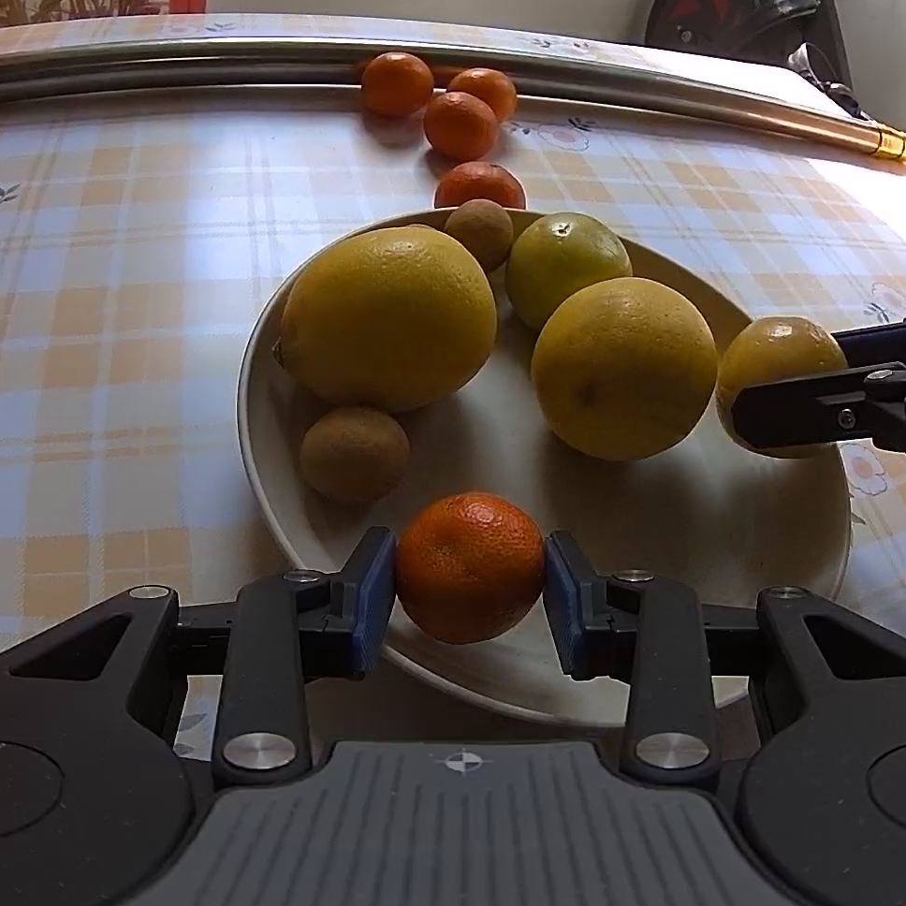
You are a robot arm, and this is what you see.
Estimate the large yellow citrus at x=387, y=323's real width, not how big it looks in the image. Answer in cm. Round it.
6 centimetres.
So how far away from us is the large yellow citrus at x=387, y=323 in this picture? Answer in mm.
190 millimetres.
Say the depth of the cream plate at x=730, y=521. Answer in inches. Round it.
9 inches.
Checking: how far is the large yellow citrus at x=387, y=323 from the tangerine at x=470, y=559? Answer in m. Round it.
0.08 metres.
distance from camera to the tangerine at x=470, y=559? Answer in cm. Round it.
14 centimetres.
